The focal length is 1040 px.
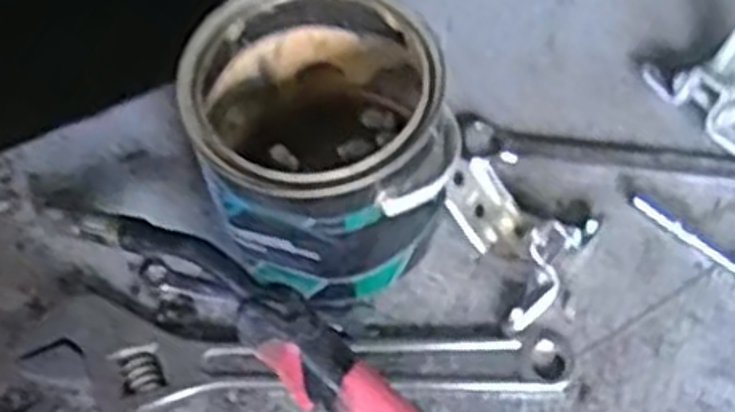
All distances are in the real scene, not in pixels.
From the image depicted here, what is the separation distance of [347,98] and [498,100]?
0.123 meters

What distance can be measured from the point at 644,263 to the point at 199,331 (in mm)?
311

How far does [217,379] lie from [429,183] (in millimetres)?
193

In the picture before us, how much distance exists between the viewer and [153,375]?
2.227 feet

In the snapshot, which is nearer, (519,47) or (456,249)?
(456,249)

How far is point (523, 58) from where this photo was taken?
0.825 meters

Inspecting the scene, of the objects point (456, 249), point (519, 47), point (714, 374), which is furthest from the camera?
point (519, 47)

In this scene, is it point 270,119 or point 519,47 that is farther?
point 519,47

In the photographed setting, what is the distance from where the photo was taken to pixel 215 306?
0.716m

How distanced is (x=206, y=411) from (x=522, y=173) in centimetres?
27.6

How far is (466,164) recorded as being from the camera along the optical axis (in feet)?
2.304

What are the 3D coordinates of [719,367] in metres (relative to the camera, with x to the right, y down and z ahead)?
(0.233, 0.107, 0.679)

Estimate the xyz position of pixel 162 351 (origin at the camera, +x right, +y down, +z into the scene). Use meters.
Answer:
(-0.134, 0.096, 0.687)

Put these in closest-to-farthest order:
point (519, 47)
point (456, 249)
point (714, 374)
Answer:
point (714, 374), point (456, 249), point (519, 47)

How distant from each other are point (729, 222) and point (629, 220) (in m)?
0.072

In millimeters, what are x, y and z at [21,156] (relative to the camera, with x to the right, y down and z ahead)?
(-259, -38, 788)

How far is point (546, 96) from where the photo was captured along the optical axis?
2.623ft

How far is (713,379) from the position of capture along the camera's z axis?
0.675 metres

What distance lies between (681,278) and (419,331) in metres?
0.186

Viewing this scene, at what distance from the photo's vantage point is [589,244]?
0.723m

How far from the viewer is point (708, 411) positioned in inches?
26.15

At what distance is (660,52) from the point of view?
0.804 meters
